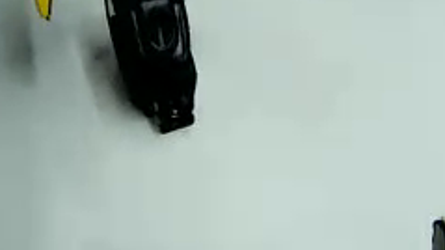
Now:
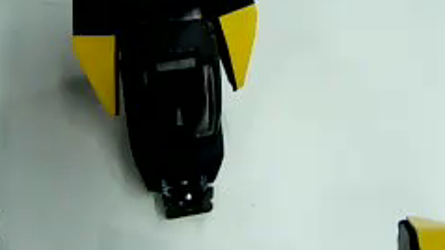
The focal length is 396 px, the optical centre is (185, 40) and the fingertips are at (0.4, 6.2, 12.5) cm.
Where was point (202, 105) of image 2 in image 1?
[176, 34]
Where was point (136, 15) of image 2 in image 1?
out of view
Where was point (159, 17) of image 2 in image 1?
out of view
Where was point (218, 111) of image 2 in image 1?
[188, 42]
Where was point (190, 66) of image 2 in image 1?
[165, 3]
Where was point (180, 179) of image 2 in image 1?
[166, 100]
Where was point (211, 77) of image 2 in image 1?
[180, 13]
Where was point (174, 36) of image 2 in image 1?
out of view
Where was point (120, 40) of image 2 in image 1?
out of view
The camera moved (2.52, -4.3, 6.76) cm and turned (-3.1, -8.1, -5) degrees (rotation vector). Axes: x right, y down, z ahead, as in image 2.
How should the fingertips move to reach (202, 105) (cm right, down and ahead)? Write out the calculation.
Match in image 1: (176, 34)
Lens distortion: small
Without the rotation = (176, 34) rotated by (3.1, 8.1, 5) degrees = (234, 14)
Parallax in y = 14 - 105 = -91 px
Pixels from centre = 14 - 40 = -26 px
Depth = (focal length · move down - pixels from centre · move ahead) / parallax = (396 · (-4.3) - (-26) · 6.76) / (-91) = (-1702.8 - (-175.76)) / (-91) = -1527.04 / (-91) = 16.8 cm
Right of the camera = (x - centre x) · depth / focal length = (202 - 185) · 16.8 / 396 = 0.7 cm
Down from the camera = (y - centre y) · depth / focal length = (105 - 40) · 16.8 / 396 = 2.8 cm
From the fingertips = (right, down, depth) - fingertips = (0.7, 2.8, 16.8) - (0.4, 6.2, 12.5) = (0.3, -3.4, 4.3) cm
Between the fingers? no
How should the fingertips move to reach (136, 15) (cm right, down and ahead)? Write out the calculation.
Match in image 1: out of view, so can't triangulate
Estimated depth ≈ 17.9 cm
Right of the camera = (x - centre x) · depth / focal length = (136 - 185) · 17.9 / 396 = -2.2 cm
Down from the camera = (y - centre y) · depth / focal length = (15 - 40) · 17.9 / 396 = -1.1 cm
From the fingertips = (right, down, depth) - fingertips = (-2.2, -1.1, 17.9) - (0.4, 6.2, 12.5) = (-2.6, -7.3, 5.4) cm
Between the fingers? no
